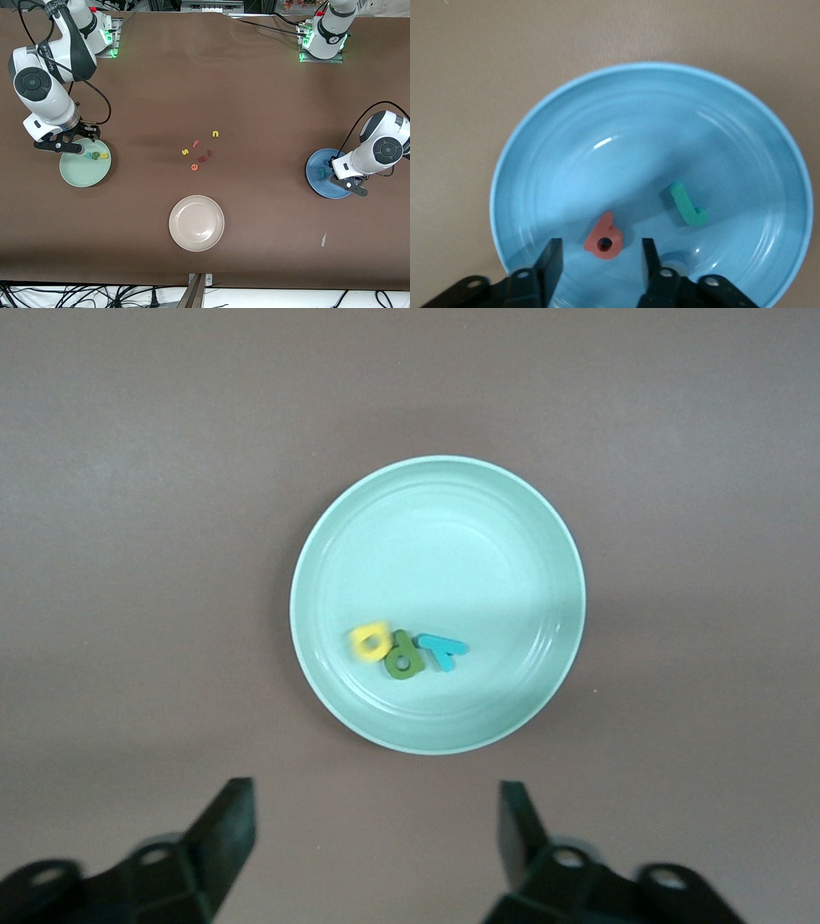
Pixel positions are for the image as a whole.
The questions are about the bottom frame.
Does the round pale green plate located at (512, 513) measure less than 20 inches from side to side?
yes
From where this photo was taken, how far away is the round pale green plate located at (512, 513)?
13.1 inches, roughly.
